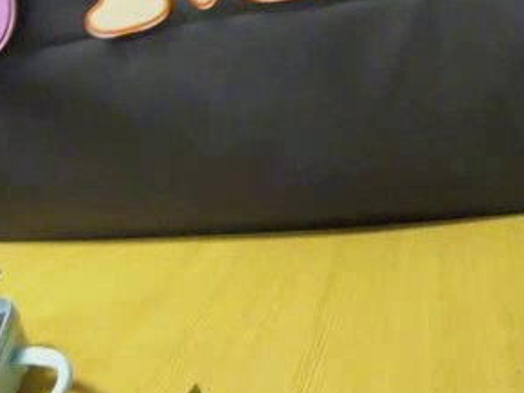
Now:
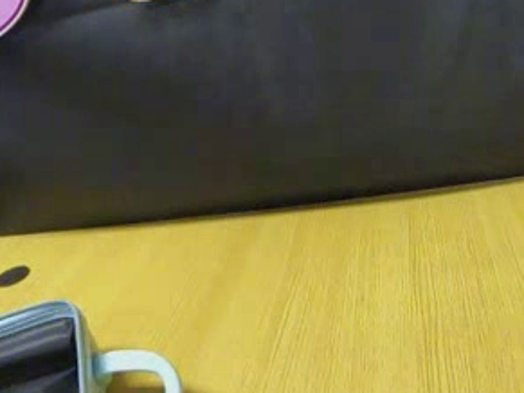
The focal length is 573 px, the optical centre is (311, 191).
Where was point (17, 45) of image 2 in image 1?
[2, 70]
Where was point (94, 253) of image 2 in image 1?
[58, 262]
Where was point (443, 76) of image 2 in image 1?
[377, 117]
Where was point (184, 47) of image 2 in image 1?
[144, 80]
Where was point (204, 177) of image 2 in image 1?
[157, 201]
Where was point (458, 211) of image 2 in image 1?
[383, 247]
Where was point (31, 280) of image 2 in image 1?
out of view
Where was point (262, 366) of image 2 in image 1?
[158, 371]
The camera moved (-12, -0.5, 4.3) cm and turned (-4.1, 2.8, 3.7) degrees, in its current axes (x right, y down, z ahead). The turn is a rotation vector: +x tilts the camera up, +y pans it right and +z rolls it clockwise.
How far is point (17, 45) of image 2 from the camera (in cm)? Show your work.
In image 1: (2, 70)
Lens distortion: too large to triangulate
Depth ~ 67.8 cm
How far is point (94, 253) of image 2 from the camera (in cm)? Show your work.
In image 1: (58, 262)
Lens distortion: too large to triangulate
Depth ~ 75.3 cm
